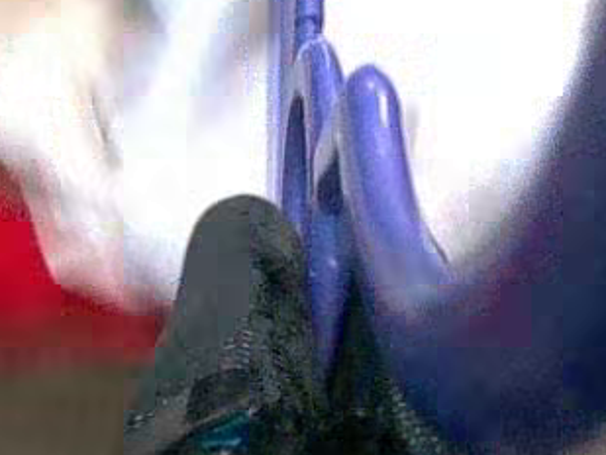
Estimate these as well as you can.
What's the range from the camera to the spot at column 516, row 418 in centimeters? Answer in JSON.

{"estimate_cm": 6}

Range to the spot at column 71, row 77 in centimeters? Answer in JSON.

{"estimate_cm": 30}

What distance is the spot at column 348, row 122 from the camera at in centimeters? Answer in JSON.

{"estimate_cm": 8}

